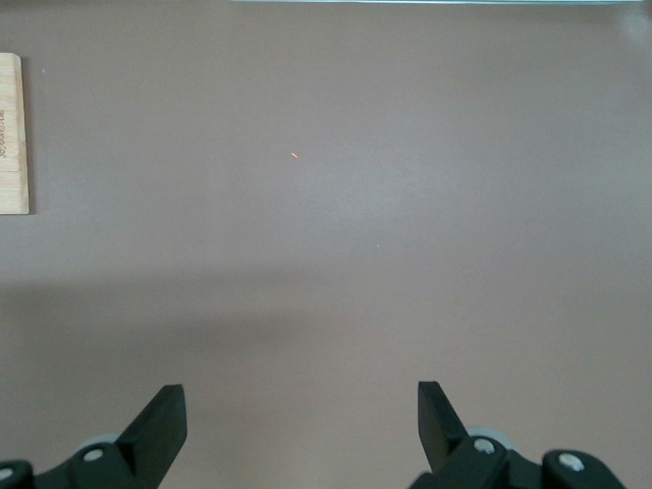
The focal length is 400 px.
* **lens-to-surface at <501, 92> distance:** 62.5 centimetres
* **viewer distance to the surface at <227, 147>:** 61.3 centimetres
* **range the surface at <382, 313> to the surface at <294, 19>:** 48.1 centimetres
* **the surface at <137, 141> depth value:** 60.7 centimetres
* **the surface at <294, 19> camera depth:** 60.5 centimetres
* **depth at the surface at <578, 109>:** 63.1 centimetres
